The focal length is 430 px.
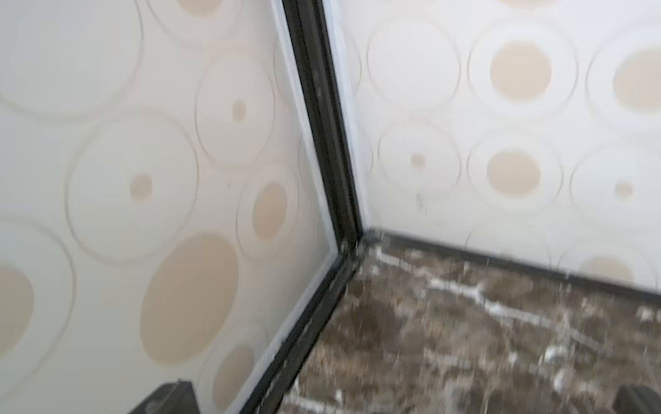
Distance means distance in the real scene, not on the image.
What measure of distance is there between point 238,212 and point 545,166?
1.038ft

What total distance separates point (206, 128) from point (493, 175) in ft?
0.98

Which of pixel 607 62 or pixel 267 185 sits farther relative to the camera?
pixel 267 185

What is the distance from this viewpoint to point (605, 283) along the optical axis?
452 mm

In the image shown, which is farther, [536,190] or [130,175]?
[536,190]

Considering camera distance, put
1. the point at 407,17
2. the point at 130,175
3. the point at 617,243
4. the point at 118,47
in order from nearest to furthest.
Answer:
the point at 118,47 → the point at 130,175 → the point at 407,17 → the point at 617,243

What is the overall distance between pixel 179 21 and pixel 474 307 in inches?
14.58

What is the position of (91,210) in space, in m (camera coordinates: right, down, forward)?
(-0.152, -0.001, 0.315)

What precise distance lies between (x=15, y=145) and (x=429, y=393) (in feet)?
1.15

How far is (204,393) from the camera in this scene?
0.44m

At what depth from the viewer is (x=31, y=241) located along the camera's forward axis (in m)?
0.29

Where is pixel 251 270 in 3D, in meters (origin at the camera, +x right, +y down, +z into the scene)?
(-0.076, 0.057, 0.468)

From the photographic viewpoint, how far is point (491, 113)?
16.67 inches

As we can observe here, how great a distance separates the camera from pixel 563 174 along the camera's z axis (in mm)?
423

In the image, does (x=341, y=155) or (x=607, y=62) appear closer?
(x=607, y=62)

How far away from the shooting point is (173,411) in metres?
0.10

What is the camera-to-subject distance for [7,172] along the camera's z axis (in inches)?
10.63

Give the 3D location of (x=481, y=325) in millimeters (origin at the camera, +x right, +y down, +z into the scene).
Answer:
(156, 111, 435)

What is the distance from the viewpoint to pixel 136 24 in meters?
0.31

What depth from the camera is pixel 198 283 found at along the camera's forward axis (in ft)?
1.35

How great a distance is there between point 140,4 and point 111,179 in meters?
0.11

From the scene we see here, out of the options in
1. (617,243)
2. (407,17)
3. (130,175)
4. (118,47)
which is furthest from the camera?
(617,243)

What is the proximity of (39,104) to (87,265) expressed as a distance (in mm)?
101
